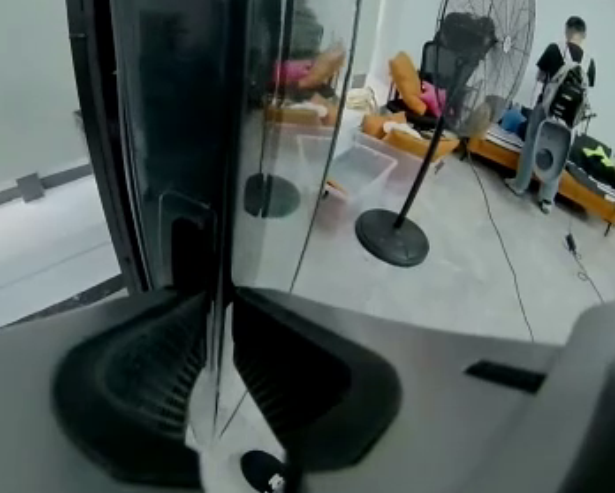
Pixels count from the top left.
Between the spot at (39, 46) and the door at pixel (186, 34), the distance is 83 centimetres.
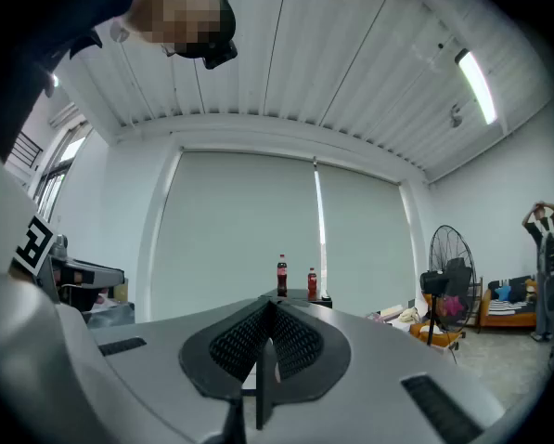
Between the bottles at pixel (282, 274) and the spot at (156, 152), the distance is 175 centimetres.
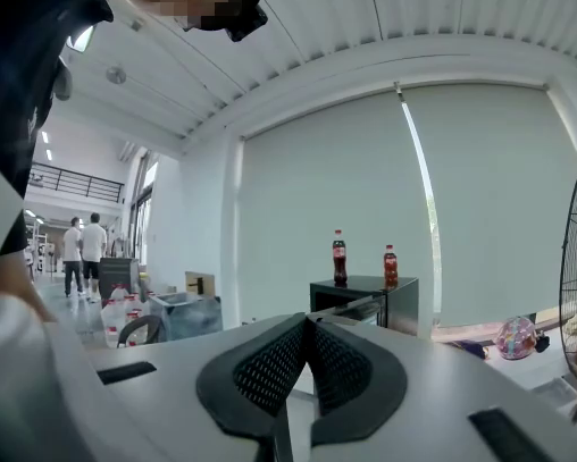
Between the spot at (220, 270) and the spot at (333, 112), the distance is 176 centimetres.
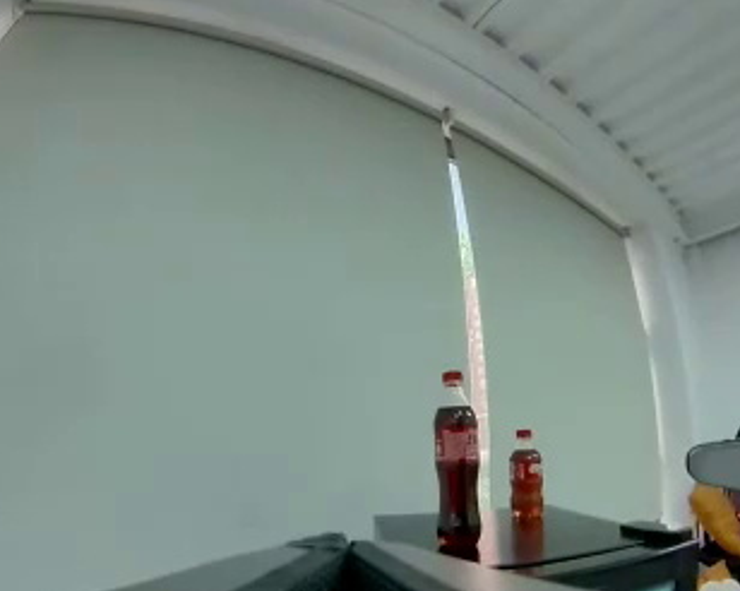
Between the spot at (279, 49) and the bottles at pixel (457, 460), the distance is 141 centimetres.
